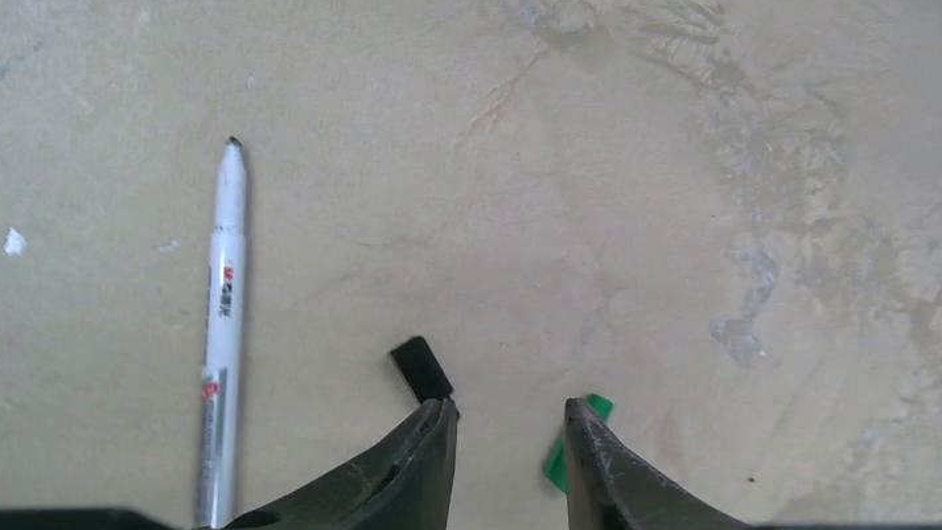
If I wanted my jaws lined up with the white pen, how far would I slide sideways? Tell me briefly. Something like 89 mm left.
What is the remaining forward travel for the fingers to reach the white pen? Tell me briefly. It's 54 mm.
